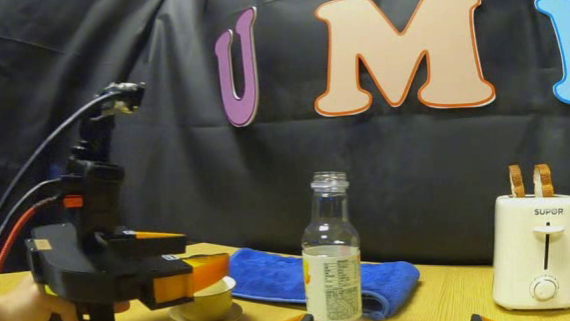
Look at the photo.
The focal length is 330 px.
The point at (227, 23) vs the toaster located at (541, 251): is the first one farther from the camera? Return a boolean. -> true
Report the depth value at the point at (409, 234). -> about 22.5 inches
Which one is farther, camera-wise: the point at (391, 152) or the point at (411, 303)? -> the point at (391, 152)
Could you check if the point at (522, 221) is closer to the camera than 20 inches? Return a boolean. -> true
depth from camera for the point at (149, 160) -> about 33.4 inches
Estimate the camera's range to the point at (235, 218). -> about 31.6 inches
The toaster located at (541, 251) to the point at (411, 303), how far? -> about 7.8 inches
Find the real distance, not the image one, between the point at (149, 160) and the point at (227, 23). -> about 18.5 inches
